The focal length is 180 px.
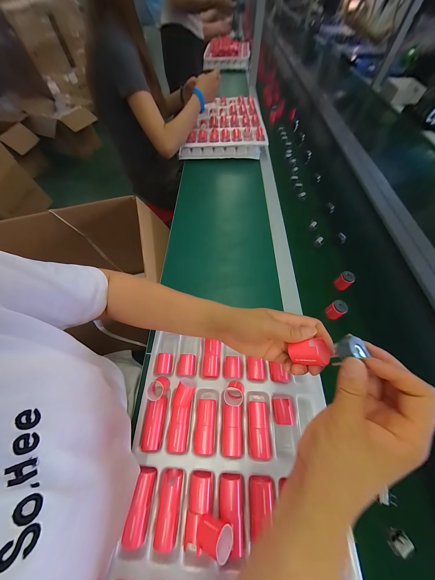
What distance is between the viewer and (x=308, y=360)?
0.701ft

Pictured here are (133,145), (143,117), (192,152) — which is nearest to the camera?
(143,117)

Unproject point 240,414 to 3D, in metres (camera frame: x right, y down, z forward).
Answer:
(0.038, 0.209, 0.311)

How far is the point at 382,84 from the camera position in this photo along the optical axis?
1.064 metres

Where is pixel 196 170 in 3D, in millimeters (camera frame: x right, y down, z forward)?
(-79, -460, 711)

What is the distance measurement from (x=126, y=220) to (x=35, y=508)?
0.579 m

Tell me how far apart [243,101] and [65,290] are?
1041 millimetres

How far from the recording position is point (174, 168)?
2.706ft

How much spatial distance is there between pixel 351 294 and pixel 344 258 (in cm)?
11.4

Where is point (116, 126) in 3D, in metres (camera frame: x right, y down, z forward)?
(-0.398, -0.645, 0.728)

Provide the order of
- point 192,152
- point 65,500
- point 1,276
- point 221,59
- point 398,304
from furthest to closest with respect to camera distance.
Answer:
1. point 221,59
2. point 192,152
3. point 398,304
4. point 1,276
5. point 65,500

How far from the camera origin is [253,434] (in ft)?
0.967

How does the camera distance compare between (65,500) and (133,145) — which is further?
(133,145)

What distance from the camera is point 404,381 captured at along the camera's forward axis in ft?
0.496

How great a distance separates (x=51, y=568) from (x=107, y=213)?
64.5cm

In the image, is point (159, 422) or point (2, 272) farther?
point (159, 422)

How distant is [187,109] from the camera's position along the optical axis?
2.025ft

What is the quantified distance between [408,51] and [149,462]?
1951 mm

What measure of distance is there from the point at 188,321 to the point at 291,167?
70.2cm

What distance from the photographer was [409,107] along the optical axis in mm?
850

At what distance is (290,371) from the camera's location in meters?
0.228

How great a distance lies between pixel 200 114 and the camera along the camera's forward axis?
714 mm

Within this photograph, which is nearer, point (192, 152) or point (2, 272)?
point (2, 272)
